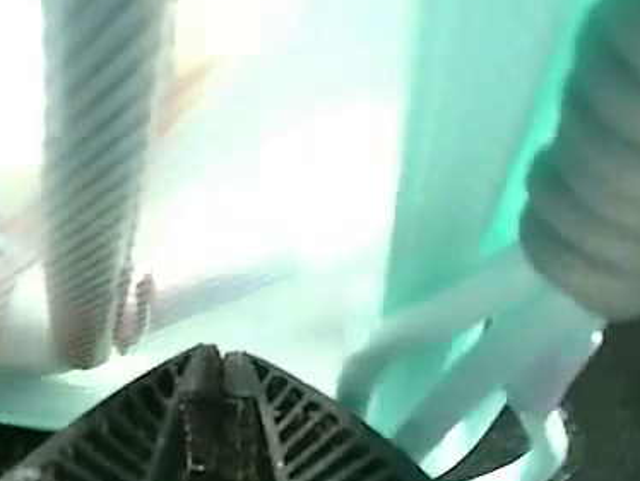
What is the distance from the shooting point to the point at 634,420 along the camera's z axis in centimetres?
21.0

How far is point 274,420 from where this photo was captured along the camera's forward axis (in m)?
0.108

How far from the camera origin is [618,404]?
211 mm

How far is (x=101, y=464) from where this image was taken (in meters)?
0.096

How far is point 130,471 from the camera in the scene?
0.096 metres

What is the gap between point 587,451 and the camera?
20.6 cm

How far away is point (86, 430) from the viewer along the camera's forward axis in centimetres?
10.2
